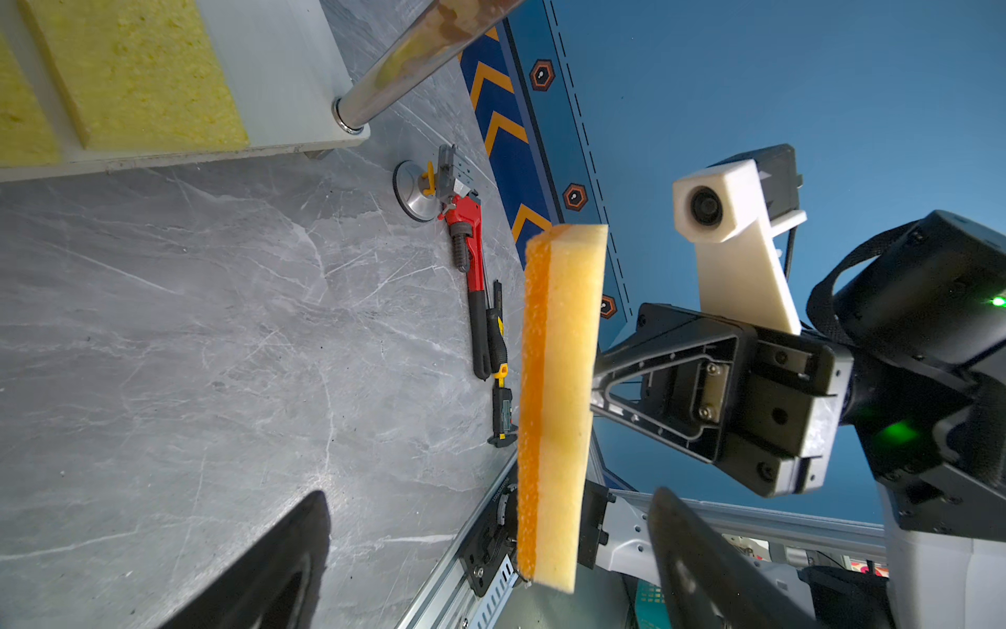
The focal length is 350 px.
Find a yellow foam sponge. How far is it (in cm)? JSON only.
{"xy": [564, 273], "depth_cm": 9.7}
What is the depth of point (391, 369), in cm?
39.3
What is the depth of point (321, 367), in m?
0.33
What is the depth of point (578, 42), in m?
0.55
